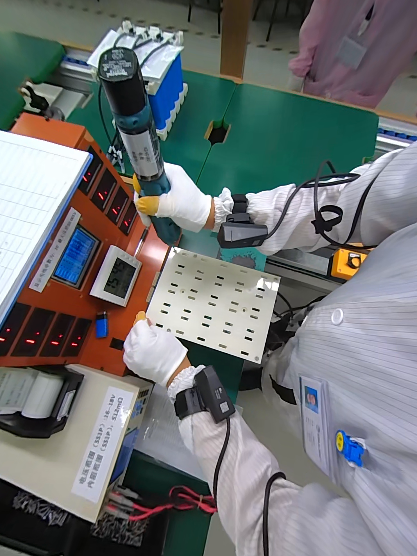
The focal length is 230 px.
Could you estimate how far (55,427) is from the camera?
397 mm

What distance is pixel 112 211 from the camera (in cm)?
49.7

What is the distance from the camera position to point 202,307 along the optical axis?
44.6cm

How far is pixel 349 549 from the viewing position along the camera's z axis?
170 mm

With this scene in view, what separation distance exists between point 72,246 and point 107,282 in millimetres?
95

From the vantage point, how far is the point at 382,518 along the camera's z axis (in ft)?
0.492

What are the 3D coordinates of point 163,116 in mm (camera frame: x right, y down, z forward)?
(-136, -493, 691)

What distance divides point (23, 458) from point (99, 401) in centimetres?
16.7

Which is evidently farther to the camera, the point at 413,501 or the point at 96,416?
the point at 96,416

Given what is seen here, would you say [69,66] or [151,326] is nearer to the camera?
[151,326]

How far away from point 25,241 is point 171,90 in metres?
0.658

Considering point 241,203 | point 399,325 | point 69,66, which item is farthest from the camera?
point 69,66

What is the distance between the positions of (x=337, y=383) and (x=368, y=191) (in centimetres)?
23.3

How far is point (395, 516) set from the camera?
0.487 ft

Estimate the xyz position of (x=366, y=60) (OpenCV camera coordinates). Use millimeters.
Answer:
(550, -760, 788)

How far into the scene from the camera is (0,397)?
0.403m

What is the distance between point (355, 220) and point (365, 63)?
902 mm

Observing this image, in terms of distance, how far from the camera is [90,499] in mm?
384

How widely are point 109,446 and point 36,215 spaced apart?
1.343 ft

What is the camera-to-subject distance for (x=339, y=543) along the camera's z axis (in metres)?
0.176

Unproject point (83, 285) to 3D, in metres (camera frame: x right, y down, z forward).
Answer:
(-0.255, 0.015, 0.464)

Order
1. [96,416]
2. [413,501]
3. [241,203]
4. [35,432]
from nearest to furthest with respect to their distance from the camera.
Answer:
1. [413,501]
2. [241,203]
3. [35,432]
4. [96,416]
